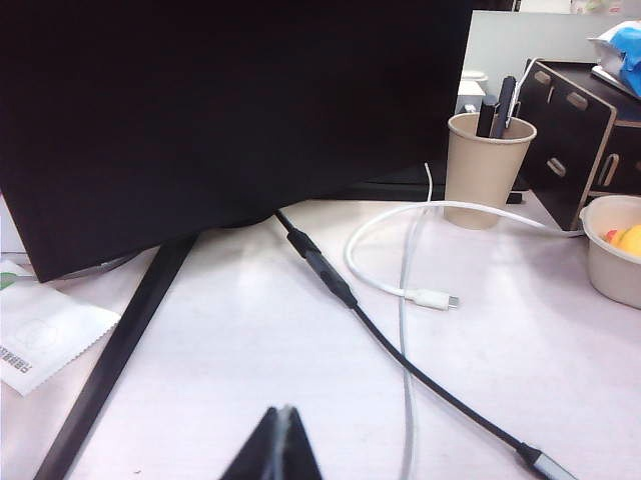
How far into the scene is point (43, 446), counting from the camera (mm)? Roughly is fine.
The z-distance from the camera to point (43, 446) is 240 mm.

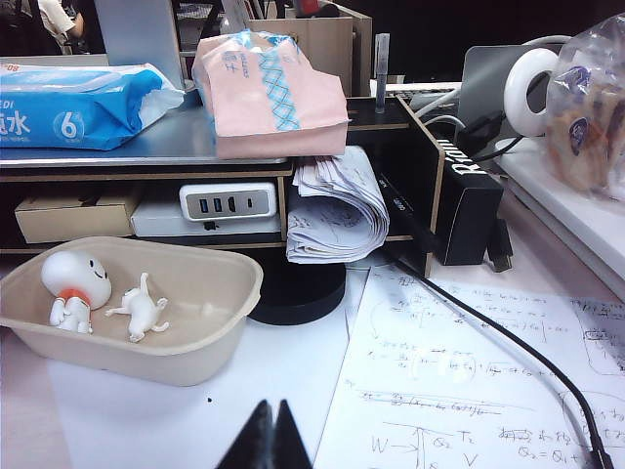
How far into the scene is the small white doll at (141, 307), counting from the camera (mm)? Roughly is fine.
The z-distance from the camera to the small white doll at (141, 307) is 346 mm.

